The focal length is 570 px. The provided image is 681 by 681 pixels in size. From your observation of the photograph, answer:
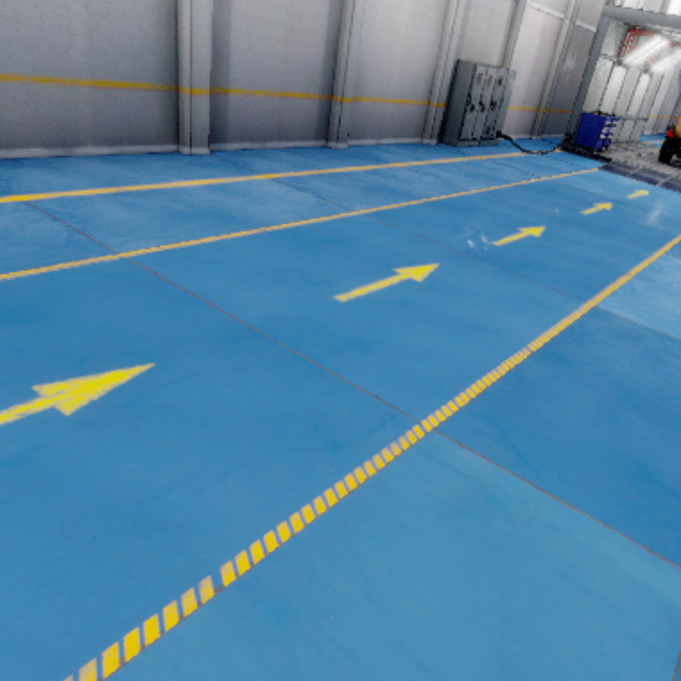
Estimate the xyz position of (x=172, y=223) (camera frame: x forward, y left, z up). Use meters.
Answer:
(7.50, 2.05, 1.44)

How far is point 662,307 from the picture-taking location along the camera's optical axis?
7504 mm

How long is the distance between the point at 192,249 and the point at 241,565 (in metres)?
4.53

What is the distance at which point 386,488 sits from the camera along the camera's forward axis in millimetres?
3658

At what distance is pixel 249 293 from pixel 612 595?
4288mm

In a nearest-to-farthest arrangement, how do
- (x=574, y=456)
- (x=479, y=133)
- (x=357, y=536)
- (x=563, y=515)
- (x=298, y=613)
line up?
1. (x=298, y=613)
2. (x=357, y=536)
3. (x=563, y=515)
4. (x=574, y=456)
5. (x=479, y=133)

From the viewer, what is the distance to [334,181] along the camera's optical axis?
35.4 feet

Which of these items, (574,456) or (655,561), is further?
(574,456)

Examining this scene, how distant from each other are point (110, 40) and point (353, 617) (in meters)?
9.37

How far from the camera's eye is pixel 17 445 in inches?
143

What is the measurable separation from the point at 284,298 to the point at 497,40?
15384mm

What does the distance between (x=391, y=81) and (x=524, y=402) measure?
39.2 feet

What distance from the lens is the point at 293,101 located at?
1242 centimetres

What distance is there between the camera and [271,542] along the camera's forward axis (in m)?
3.17

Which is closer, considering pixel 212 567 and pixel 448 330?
pixel 212 567

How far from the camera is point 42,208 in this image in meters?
7.25

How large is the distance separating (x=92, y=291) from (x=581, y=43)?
2339cm

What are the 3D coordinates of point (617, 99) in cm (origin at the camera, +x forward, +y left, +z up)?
(2239, -1103, 951)

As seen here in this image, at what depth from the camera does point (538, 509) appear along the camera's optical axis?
143 inches

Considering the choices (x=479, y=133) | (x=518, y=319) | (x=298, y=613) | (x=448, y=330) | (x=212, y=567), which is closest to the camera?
(x=298, y=613)

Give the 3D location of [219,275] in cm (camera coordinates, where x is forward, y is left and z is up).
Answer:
(630, 125, 67)

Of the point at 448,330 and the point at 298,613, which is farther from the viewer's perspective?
the point at 448,330

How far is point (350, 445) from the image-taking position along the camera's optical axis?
158 inches
